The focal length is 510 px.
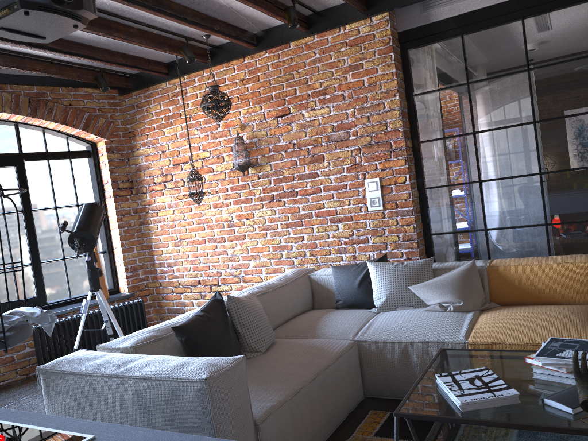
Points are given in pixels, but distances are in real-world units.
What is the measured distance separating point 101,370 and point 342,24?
3120mm

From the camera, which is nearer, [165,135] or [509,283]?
[509,283]

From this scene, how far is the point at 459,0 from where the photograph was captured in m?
3.80

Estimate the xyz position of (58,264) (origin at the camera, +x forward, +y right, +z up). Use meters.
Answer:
(39.15, -18.12, -3.12)

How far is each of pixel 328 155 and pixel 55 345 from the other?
2.97 m

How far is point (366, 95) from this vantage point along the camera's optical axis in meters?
4.06

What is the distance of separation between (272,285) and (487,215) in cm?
173

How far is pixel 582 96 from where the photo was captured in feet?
11.5

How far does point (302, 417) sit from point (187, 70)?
140 inches

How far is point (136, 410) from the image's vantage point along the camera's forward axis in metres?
2.03

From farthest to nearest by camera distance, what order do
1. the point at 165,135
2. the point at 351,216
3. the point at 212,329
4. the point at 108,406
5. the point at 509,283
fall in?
the point at 165,135
the point at 351,216
the point at 509,283
the point at 212,329
the point at 108,406

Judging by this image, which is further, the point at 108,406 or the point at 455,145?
the point at 455,145

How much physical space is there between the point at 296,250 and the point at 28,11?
9.47ft

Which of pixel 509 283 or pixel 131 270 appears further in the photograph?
pixel 131 270

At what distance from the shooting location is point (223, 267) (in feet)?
16.2

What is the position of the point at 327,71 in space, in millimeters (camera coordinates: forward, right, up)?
(4195, 277, 1255)

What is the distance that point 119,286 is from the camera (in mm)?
5431

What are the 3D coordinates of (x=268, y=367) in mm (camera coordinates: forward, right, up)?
(2671, -134, -755)

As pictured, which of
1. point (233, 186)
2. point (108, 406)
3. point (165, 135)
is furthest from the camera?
point (165, 135)

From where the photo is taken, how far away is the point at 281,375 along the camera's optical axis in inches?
101

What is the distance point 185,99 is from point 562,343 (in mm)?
3938

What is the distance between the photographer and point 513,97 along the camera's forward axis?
3730mm

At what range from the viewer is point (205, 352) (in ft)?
8.75
